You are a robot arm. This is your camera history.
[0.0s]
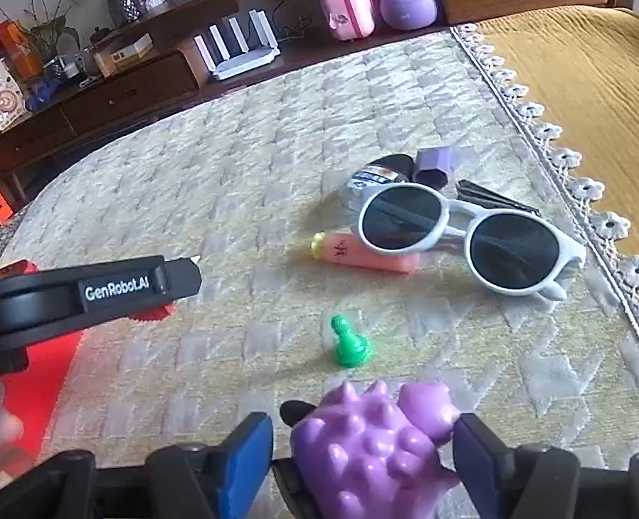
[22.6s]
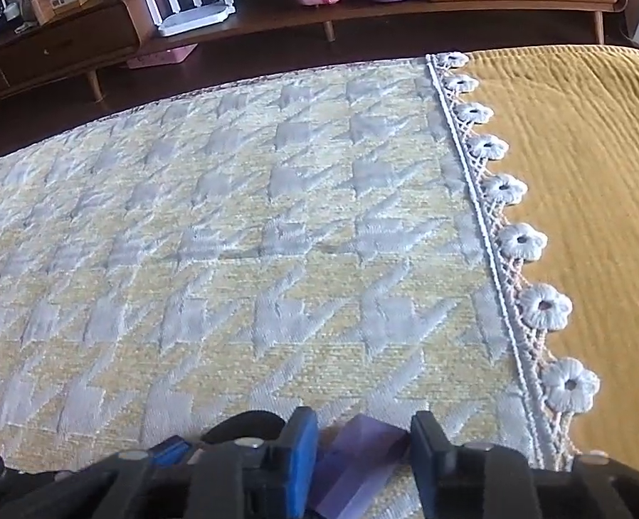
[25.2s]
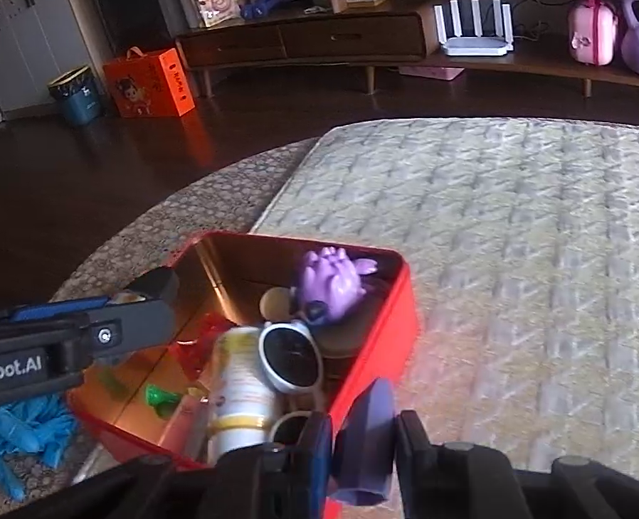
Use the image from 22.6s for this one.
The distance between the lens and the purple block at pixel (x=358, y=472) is 148 mm.
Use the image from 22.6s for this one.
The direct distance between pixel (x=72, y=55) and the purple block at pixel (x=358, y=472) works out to 1719 mm.
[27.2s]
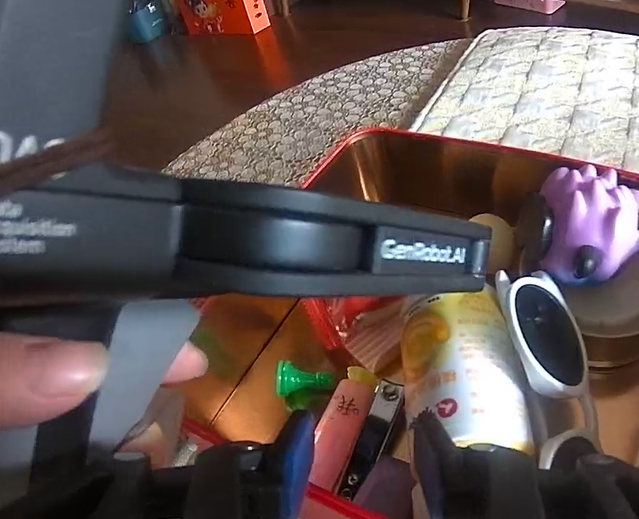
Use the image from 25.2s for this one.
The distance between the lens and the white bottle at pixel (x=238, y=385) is 303 mm.
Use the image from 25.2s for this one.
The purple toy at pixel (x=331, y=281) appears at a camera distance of 325 mm.
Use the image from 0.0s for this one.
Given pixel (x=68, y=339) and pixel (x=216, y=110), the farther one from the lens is pixel (x=216, y=110).
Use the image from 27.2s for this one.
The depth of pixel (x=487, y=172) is 257 mm.
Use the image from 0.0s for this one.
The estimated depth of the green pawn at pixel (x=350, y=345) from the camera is 236 mm.
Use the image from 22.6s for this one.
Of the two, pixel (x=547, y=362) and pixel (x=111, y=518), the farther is pixel (x=547, y=362).
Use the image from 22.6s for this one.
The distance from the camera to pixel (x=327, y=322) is 205 mm.
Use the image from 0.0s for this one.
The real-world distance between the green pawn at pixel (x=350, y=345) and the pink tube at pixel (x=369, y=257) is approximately 56 mm.
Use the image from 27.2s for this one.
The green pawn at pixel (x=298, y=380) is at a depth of 235 mm.
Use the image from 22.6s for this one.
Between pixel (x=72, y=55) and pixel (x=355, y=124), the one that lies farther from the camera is pixel (x=72, y=55).
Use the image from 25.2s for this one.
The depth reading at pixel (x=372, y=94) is 1928 mm.
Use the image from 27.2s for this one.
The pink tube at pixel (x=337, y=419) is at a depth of 215 mm.
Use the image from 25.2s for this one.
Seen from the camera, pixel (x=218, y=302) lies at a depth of 447 mm.
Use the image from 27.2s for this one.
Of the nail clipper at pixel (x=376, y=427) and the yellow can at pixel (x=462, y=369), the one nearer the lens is the yellow can.
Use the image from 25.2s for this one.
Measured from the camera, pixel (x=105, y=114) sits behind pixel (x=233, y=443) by 2421 mm.
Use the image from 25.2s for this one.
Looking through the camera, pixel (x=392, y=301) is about 318 mm away.
